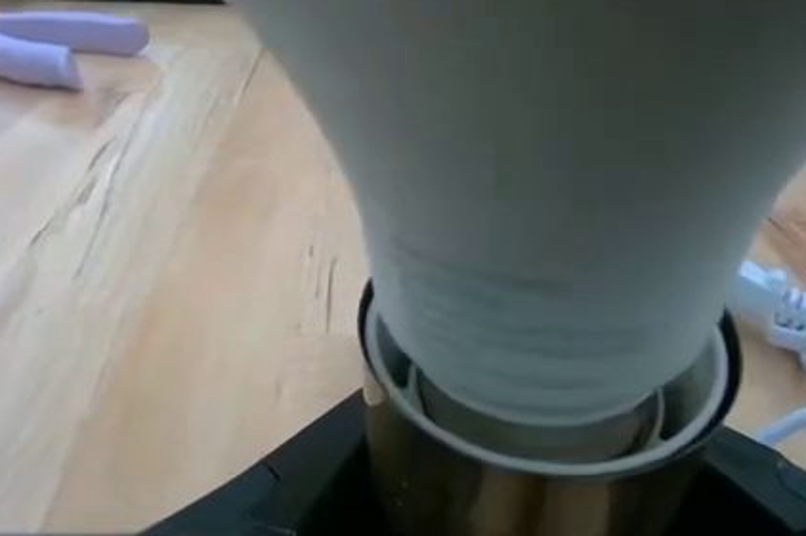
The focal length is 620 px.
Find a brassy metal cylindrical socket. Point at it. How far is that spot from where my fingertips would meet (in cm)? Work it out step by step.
Where the fingertips would meet: at (513, 412), depth ≈ 11.0 cm
Brassy metal cylindrical socket: at (530, 512), depth ≈ 7.0 cm
Forward = object depth − fingertip depth = 7.0 − 11.0 = -4.0 cm
Right of the fingertips ≈ -0.2 cm
Down from the fingertips ≈ 0.4 cm
Distance = √(forward² + right² + down²) = √((-4.0)² + (-0.2)² + 0.4²) = 4.0 cm
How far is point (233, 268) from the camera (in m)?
0.197
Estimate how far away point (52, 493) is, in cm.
13.4
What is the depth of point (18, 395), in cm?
15.3
